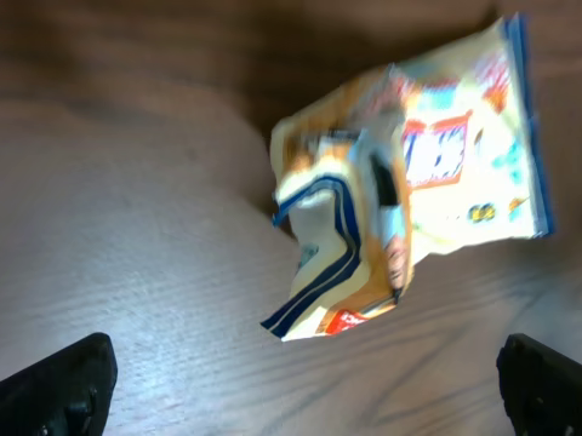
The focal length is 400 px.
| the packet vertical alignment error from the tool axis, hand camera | 0.3in up |
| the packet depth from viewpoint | 6.2in |
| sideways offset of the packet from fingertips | 0.9in to the right |
